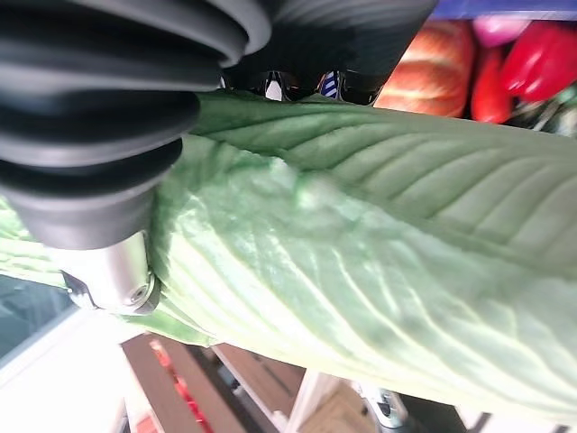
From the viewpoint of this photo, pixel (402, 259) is 6.4 cm away.
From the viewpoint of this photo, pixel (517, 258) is 5.9 cm away.
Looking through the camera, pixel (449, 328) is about 6.3 cm away.
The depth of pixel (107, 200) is 5.3 cm.
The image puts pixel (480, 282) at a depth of 6.0 cm.
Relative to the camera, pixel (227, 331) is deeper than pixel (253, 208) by 2.0 cm.
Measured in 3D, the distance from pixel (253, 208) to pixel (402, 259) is 3.7 cm.
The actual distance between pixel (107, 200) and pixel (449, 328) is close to 7.6 cm.
